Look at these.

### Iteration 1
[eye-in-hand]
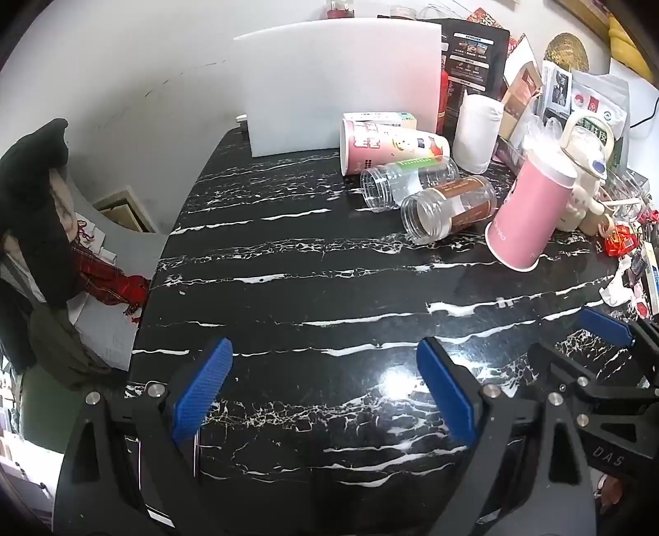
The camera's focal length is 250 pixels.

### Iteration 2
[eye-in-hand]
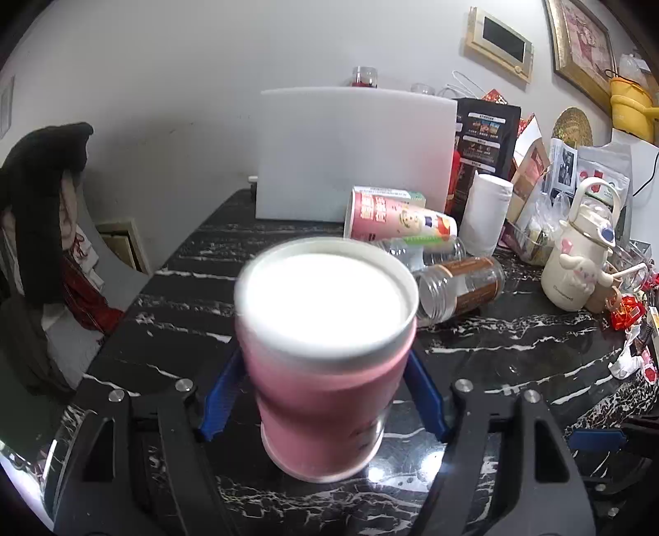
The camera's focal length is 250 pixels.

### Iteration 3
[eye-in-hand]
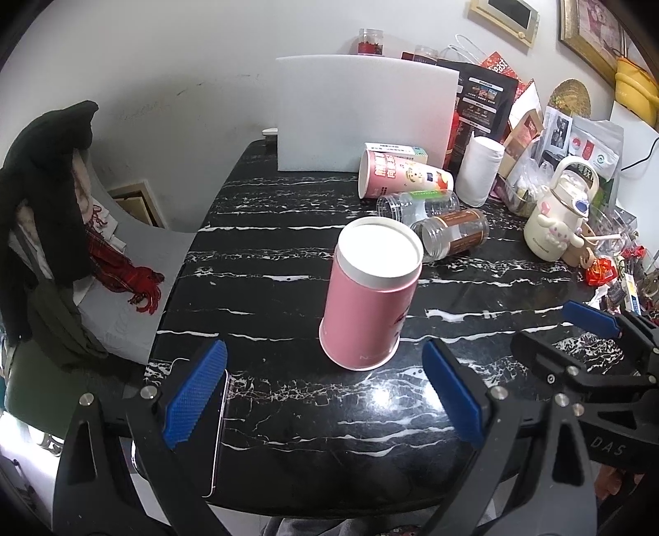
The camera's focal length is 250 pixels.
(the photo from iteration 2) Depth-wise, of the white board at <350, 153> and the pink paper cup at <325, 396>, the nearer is the pink paper cup.
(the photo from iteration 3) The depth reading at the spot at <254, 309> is 29.2 cm.
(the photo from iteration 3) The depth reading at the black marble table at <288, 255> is 34.9 cm.
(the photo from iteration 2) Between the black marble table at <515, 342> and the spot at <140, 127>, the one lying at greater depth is the spot at <140, 127>.
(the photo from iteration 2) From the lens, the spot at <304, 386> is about 7.2 cm away.
